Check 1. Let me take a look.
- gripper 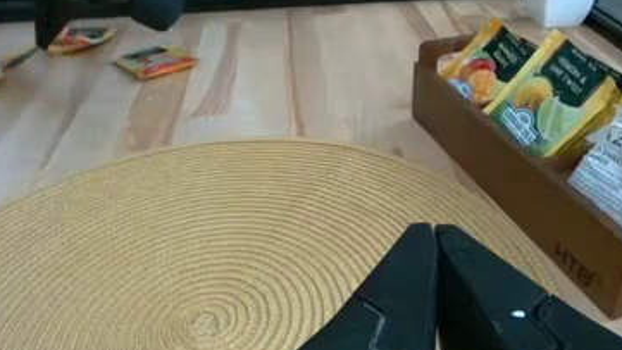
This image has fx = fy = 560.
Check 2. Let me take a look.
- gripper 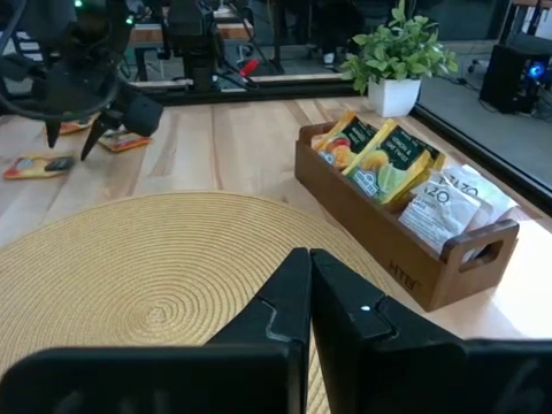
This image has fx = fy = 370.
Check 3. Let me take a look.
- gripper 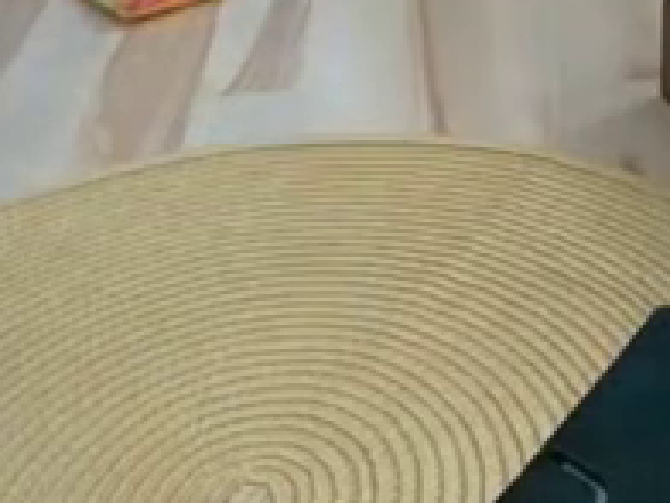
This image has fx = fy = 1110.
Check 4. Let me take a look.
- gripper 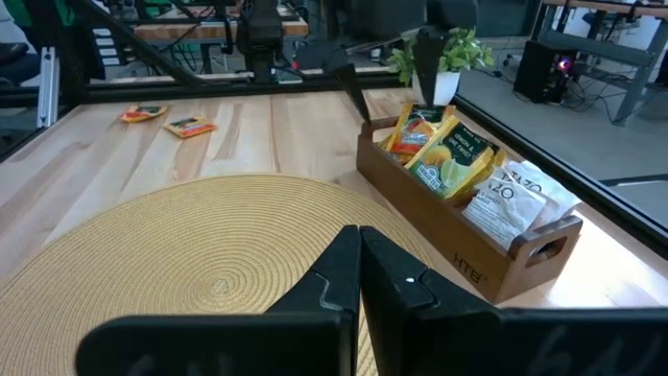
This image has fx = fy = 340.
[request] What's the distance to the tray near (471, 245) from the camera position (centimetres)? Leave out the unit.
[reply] 28.3
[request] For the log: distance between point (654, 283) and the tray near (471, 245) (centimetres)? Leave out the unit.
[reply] 16.5
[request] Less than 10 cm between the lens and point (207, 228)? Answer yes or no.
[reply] no
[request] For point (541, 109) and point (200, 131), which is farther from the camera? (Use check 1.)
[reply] point (200, 131)
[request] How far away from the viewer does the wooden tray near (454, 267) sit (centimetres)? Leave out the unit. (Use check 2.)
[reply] 27.1
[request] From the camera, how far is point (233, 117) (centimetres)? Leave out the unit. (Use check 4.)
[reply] 61.3
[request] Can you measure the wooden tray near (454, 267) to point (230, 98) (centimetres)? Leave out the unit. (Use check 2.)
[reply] 57.3
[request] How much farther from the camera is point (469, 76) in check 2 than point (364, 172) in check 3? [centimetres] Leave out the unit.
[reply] 364.8
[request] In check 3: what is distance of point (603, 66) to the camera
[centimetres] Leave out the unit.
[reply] 47.8
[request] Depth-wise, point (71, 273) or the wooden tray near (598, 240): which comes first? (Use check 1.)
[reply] wooden tray near (598, 240)
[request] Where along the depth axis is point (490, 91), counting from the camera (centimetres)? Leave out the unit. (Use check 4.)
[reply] 361.1
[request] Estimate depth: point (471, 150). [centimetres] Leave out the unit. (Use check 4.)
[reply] 32.4
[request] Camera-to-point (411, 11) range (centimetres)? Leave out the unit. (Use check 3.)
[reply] 54.7
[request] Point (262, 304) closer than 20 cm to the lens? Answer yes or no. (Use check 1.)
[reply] no
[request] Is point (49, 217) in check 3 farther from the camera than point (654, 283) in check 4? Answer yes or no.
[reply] yes
